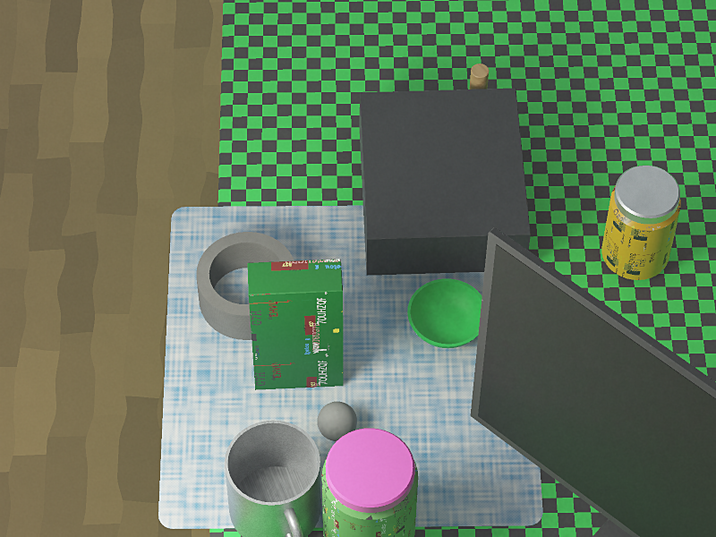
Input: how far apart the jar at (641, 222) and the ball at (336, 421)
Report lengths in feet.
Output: approx. 1.2ft
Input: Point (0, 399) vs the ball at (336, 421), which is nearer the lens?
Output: the ball at (336, 421)
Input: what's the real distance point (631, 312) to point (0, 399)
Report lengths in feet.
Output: approx. 3.7ft
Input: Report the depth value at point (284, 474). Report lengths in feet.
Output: approx. 7.0ft
